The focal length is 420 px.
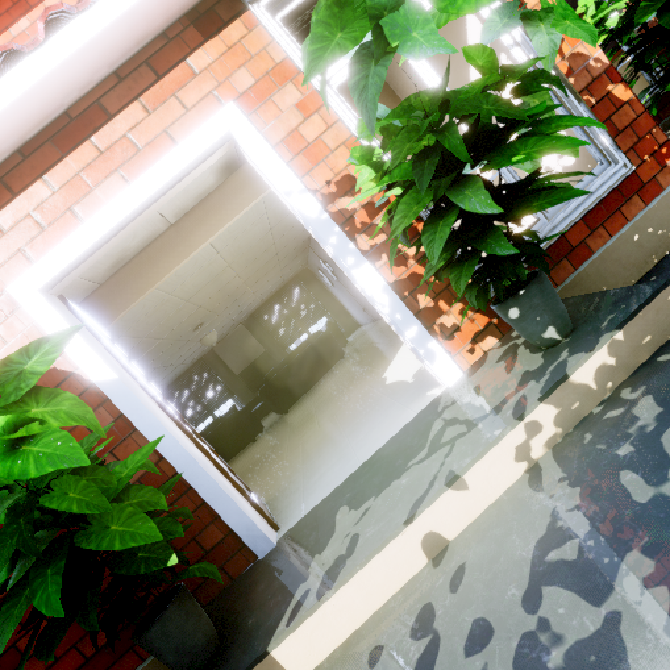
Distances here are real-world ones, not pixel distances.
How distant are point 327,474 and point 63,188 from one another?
2.51 meters

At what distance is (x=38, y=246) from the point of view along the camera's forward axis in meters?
2.58

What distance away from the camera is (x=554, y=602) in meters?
1.17

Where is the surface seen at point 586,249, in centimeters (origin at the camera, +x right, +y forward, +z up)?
(169, 286, 57)

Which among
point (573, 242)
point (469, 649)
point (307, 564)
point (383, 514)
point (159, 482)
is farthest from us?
point (573, 242)

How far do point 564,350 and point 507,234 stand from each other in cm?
65

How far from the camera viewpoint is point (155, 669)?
2.55m

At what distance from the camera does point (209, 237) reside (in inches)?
186

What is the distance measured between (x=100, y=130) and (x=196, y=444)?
6.64 feet

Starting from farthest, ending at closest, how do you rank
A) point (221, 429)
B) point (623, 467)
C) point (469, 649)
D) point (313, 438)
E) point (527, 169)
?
point (221, 429), point (313, 438), point (527, 169), point (623, 467), point (469, 649)

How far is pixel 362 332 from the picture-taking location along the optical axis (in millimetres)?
11969

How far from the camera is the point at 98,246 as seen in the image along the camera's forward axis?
104 inches

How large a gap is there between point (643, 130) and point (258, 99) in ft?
8.43

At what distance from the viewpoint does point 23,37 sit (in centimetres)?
465

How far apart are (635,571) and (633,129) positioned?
2.98 m

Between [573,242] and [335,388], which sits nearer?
[573,242]

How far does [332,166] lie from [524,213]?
1.41 meters

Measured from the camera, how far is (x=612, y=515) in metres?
1.27

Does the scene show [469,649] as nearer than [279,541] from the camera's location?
Yes

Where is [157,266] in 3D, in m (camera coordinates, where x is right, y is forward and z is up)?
(-1.95, 4.68, 0.74)

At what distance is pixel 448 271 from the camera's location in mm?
2449

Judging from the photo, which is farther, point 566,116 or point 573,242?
point 573,242

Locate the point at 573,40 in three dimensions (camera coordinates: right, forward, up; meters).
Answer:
(1.58, 2.90, 1.94)
